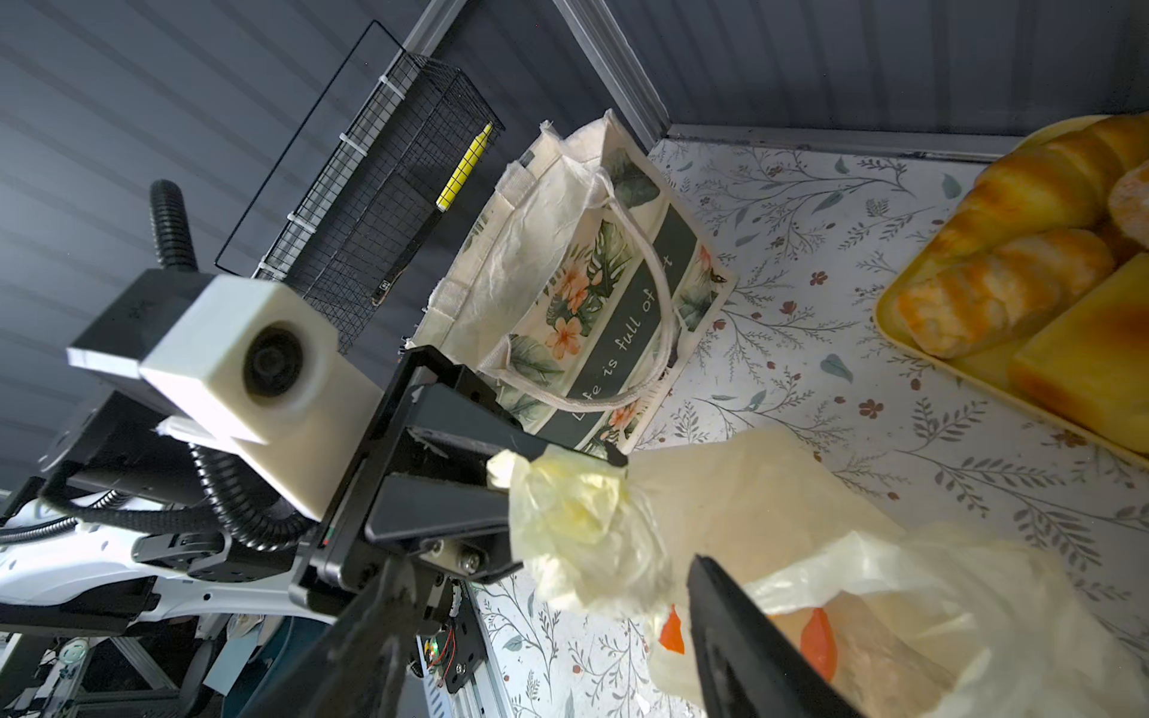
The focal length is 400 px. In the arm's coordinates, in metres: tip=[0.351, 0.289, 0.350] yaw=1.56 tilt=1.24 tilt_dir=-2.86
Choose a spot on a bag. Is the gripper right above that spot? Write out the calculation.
Bag: at (580, 295)
Spot straight below the gripper: (590, 589)
Gap right in the picture: about -0.084 m
Gap up in the picture: about 0.258 m
Picture right, in the arm's axes = (cos(yaw), sin(yaw)) = (cos(1.56), sin(1.56)) = (0.011, 1.000)
Picture up, in the arm's axes = (-sin(yaw), cos(yaw)) = (-1.000, 0.011)
Move = gap right * picture right + gap up * picture up = -0.084 * (0.011, 1.000) + 0.258 * (-1.000, 0.011) = (-0.259, -0.081) m
New position = tip + move = (0.351, 0.289) + (-0.259, -0.081) = (0.092, 0.208) m
Length of the move = sqrt((-0.259)^2 + (-0.081)^2) = 0.271 m
Lined up (within 0.02 m)? 0.271 >= 0.02, so no
